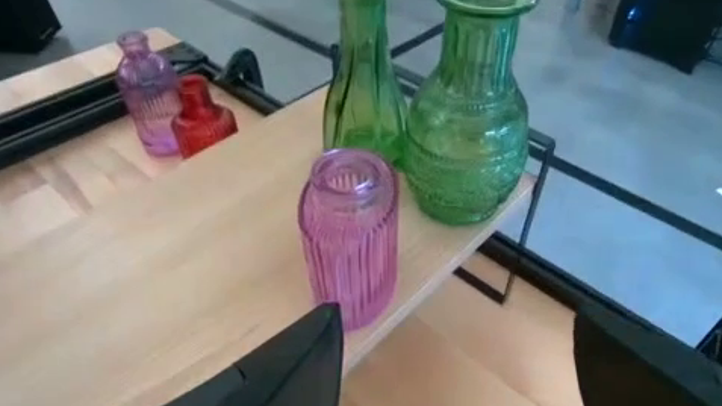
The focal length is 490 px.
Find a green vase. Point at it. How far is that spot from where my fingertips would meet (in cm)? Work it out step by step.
Where the fingertips would meet: pixel (453, 330), depth ≈ 10.9 cm
Green vase: pixel (466, 128), depth ≈ 25.8 cm
Forward = object depth - fingertip depth = 25.8 - 10.9 = 14.9 cm
Right of the fingertips ≈ 2.1 cm
Down from the fingertips ≈ -8.1 cm
Total distance = sqrt(forward^2 + right^2 + down^2) = sqrt(14.9^2 + 2.1^2 + (-8.1)^2) = 17.1 cm
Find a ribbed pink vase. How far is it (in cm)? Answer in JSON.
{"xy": [350, 196], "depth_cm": 21.4}
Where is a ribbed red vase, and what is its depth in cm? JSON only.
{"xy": [205, 123], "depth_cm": 46.3}
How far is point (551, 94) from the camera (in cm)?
227.2
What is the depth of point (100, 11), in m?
2.750
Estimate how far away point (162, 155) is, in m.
0.570
